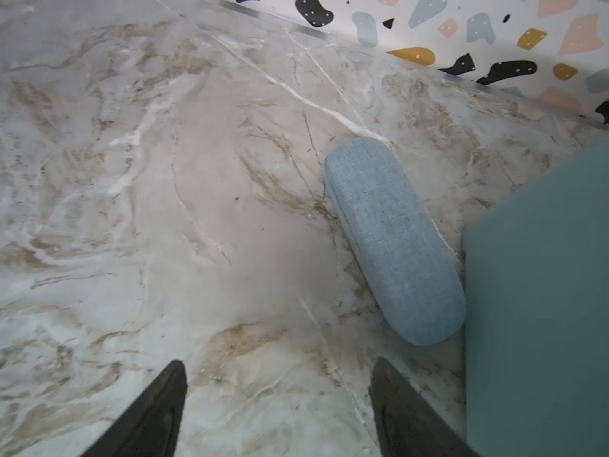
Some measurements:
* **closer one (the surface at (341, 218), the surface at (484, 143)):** the surface at (341, 218)
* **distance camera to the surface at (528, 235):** 17 cm
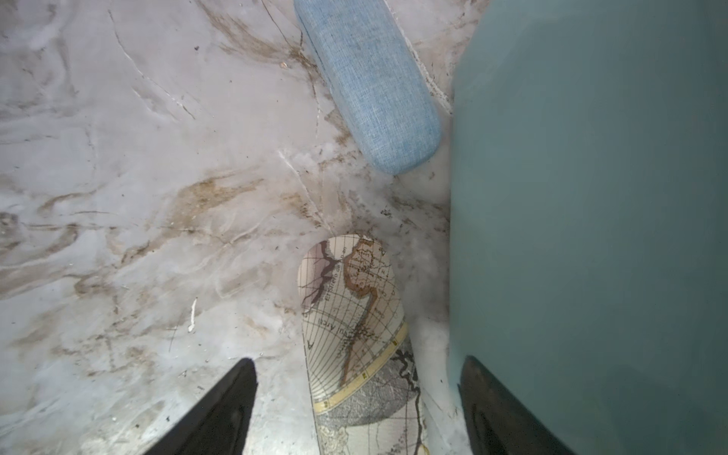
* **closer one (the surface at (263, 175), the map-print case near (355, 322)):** the map-print case near (355, 322)
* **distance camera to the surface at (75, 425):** 14 cm
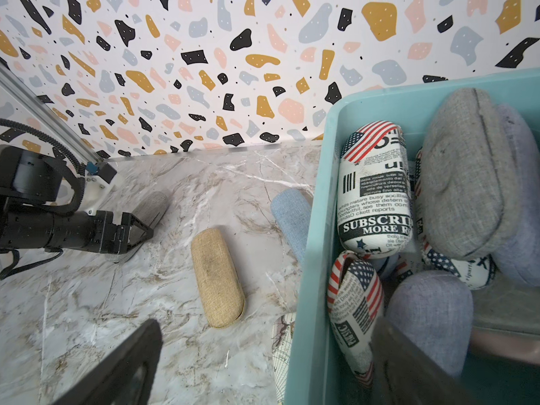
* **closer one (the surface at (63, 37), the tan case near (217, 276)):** the tan case near (217, 276)
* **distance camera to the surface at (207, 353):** 31 cm
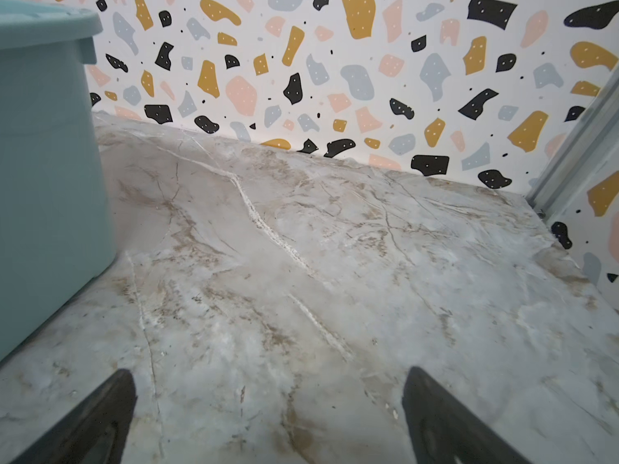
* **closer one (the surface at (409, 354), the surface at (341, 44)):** the surface at (409, 354)
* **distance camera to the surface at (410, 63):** 41 cm
